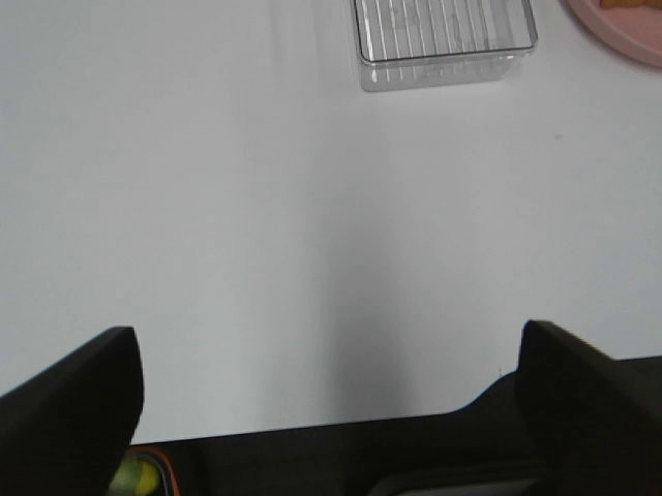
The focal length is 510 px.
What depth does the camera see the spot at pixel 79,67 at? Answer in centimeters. 41.2
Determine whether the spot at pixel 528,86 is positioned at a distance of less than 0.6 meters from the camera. Yes.
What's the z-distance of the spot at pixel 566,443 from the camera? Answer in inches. 4.0
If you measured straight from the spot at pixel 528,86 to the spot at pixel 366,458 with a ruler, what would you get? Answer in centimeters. 31.4
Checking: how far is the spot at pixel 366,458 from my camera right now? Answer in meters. 0.352
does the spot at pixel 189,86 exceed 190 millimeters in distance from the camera Yes.
